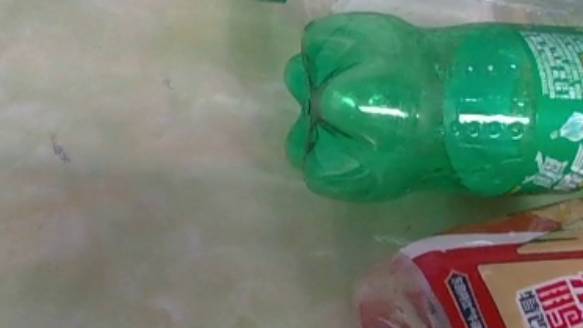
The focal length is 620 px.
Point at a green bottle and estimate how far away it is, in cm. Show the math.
Pixel: (485, 107)
Endpoints: (501, 24), (501, 195)
Apparent span = 195 − 24 = 171 px
True span ≈ 5.6 cm
Distance = focal length × true span ÷ apparent span = 620 × 5.6 ÷ 171 = 20.3 cm
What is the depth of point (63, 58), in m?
0.223
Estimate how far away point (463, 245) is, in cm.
16.5
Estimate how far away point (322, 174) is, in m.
0.190
